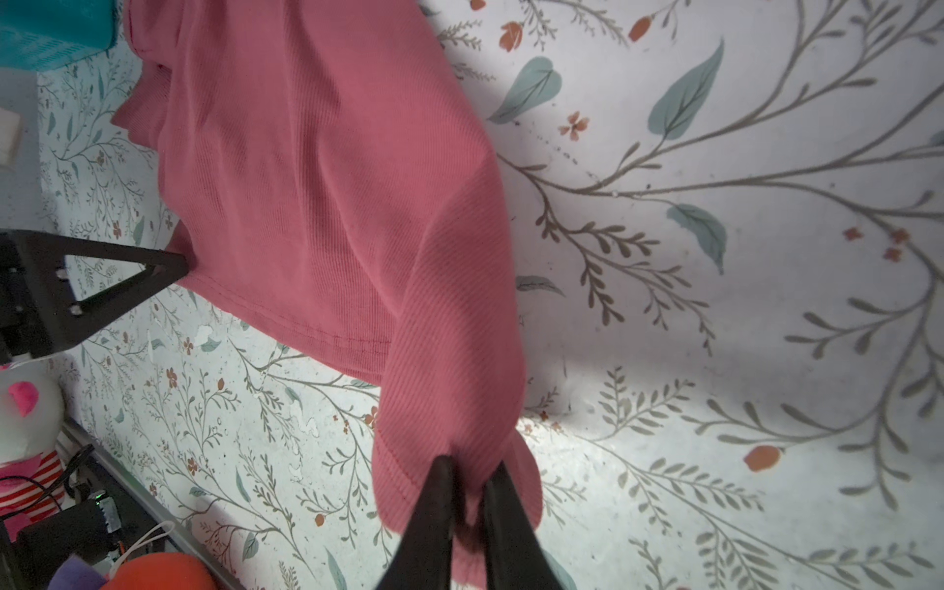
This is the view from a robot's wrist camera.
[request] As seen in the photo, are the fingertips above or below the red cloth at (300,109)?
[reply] below
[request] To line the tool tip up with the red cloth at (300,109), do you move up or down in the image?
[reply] up
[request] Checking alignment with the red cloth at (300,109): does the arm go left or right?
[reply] left
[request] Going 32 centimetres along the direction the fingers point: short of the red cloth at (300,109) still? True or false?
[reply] false
